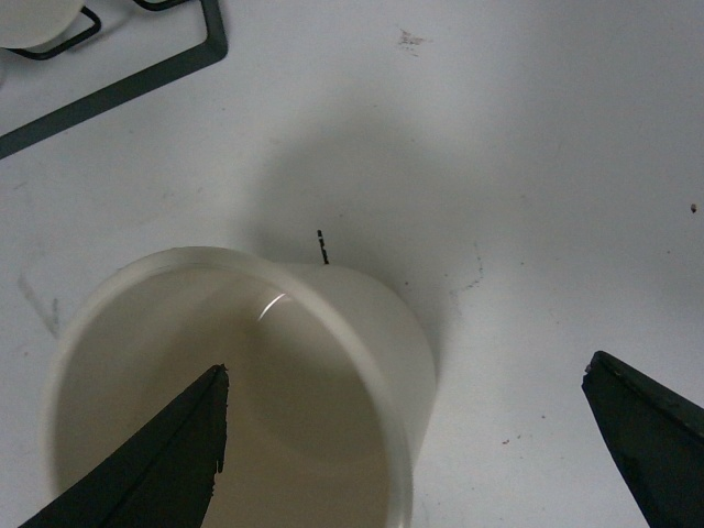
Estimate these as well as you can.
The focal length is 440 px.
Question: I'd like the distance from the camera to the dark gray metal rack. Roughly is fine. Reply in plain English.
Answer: 186 mm or so.

